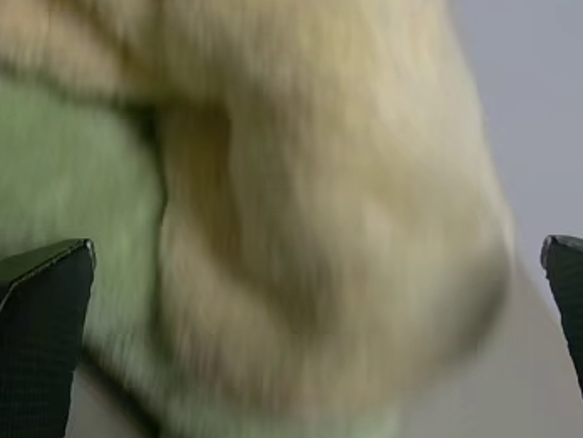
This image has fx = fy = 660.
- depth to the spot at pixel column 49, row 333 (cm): 8.4
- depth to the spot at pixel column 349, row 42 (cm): 8.1
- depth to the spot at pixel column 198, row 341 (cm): 10.4
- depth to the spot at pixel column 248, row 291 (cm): 9.9
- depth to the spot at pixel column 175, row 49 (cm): 8.7
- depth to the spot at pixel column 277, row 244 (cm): 9.1
